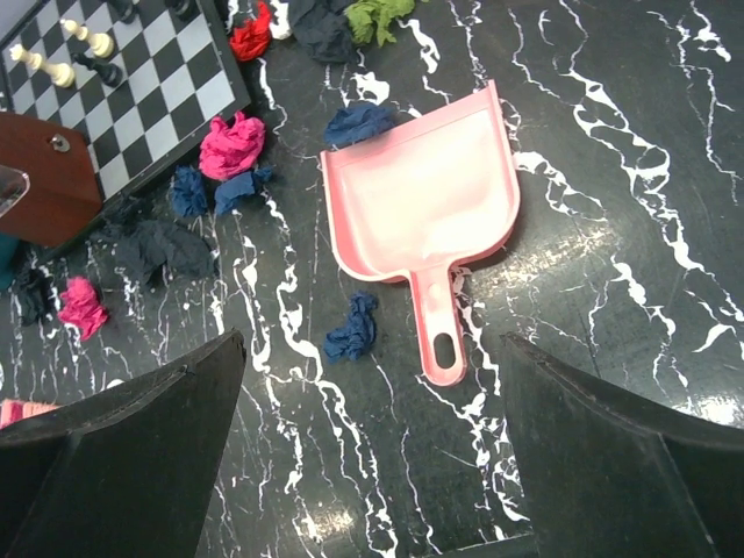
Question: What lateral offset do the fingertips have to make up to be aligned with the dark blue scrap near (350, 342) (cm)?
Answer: 1.5 cm to the left

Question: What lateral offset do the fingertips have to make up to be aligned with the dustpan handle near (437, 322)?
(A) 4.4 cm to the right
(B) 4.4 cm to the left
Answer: (A) 4.4 cm to the right

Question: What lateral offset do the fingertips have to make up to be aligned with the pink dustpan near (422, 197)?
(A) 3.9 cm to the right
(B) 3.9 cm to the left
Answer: (A) 3.9 cm to the right

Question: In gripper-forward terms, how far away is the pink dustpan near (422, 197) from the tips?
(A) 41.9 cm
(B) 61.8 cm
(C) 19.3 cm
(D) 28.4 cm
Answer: (C) 19.3 cm

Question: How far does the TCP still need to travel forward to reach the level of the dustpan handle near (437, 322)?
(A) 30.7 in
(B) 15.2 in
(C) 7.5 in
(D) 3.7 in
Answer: (D) 3.7 in

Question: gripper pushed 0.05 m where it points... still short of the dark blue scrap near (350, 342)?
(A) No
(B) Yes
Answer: (B) Yes

